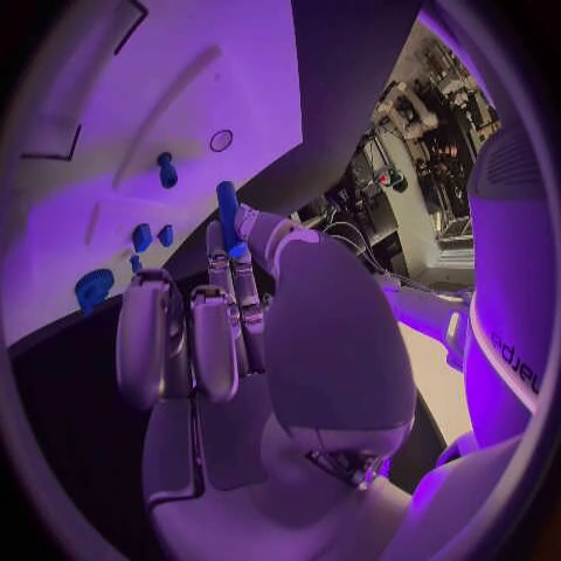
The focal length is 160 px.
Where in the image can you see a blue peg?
[227, 215]

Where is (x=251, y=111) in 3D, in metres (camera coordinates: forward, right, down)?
(0.107, -0.022, -0.117)

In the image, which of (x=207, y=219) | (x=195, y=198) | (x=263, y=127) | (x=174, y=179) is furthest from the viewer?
(x=207, y=219)

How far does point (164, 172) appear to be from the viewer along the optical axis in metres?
0.089

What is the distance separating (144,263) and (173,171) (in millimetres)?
195

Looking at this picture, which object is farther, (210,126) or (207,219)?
(207,219)

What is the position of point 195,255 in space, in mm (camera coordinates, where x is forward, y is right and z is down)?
(371, -206, -49)

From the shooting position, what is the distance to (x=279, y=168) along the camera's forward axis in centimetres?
23.8

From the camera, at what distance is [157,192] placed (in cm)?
11.4

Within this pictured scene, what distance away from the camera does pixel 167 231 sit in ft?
0.553

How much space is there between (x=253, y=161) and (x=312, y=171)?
0.199 meters

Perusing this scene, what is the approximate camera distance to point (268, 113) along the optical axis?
119 millimetres

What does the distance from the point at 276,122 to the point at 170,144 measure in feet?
0.352

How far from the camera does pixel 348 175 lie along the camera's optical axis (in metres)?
0.514

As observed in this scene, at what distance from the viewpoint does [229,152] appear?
136 millimetres

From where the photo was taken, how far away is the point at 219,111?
0.290 ft

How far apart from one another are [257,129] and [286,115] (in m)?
0.035

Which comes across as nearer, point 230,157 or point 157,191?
point 157,191
